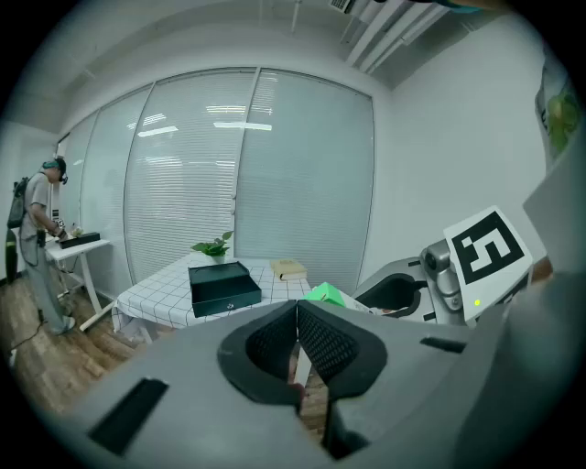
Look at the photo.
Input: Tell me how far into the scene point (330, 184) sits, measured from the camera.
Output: 100.7 cm
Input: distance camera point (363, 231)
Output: 110.8 cm
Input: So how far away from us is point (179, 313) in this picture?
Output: 34.3 cm
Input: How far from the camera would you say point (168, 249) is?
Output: 89.9 cm
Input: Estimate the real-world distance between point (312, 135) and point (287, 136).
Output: 20.1 cm
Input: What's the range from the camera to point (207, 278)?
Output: 49.0 cm
